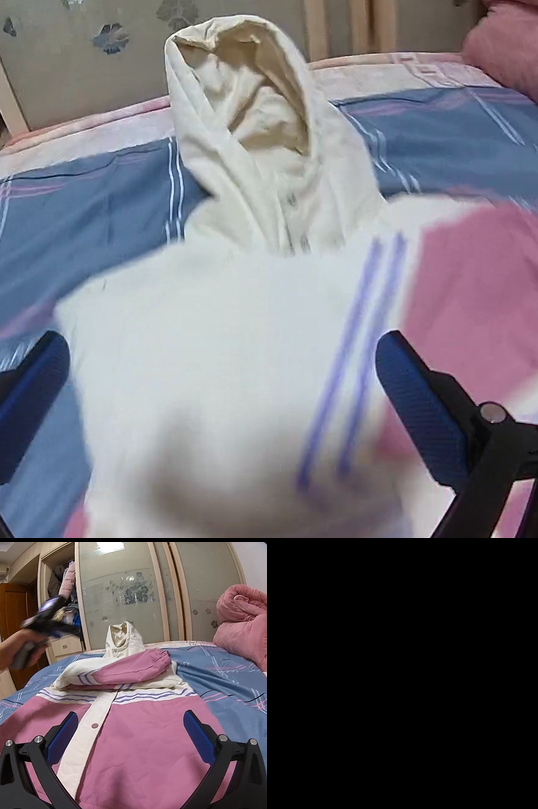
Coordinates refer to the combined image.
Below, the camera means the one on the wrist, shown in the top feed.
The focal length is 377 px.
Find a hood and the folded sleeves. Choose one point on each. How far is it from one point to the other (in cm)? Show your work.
Hood: pixel (251, 125), depth ≈ 46.8 cm
Folded sleeves: pixel (281, 358), depth ≈ 23.7 cm
Difference across the image ≈ 21.7 cm
Depth difference = 46.8 - 23.7 = 23.1 cm
Straight-line distance = √(difference across the image² + depth difference²) = √(21.7² + 23.1²) = 31.7 cm
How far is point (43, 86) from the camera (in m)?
0.776
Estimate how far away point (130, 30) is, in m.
0.753
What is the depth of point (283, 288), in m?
0.281
